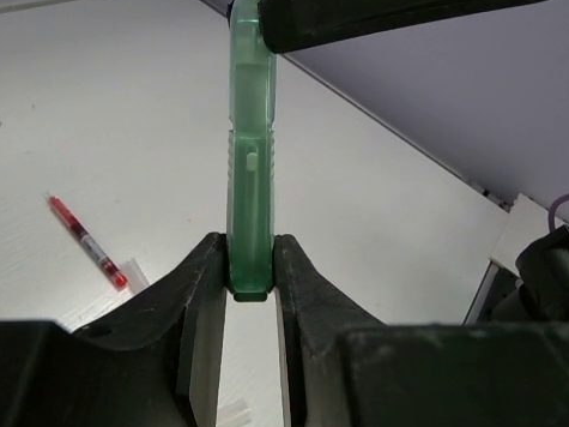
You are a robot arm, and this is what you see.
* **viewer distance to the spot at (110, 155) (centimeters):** 50
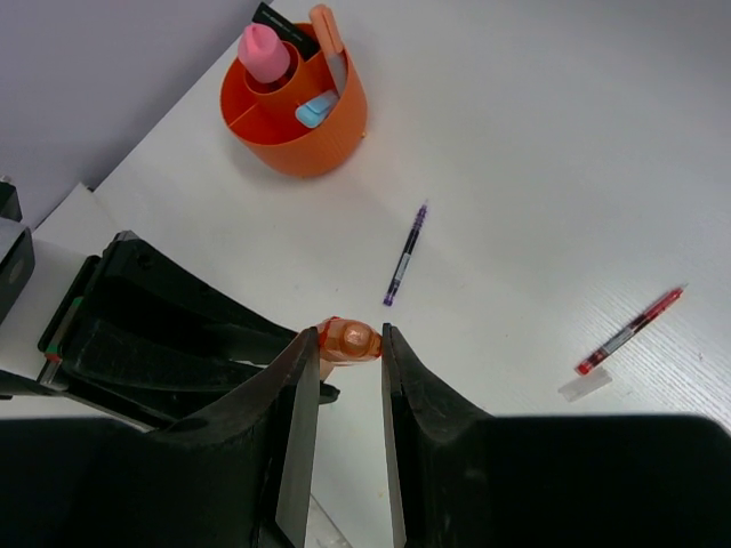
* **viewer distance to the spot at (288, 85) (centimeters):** 43
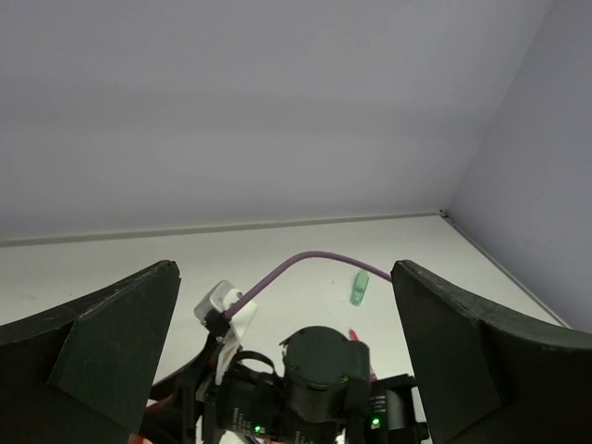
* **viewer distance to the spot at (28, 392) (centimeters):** 7
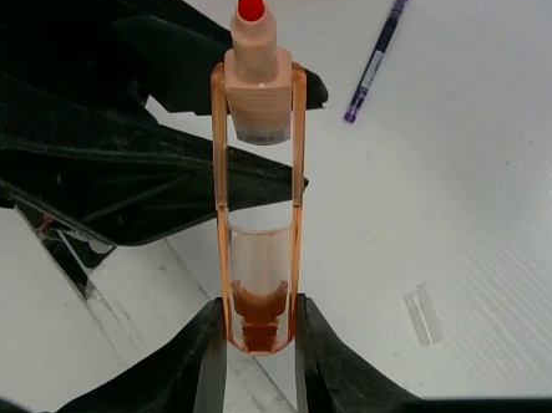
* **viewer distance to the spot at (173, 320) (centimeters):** 44
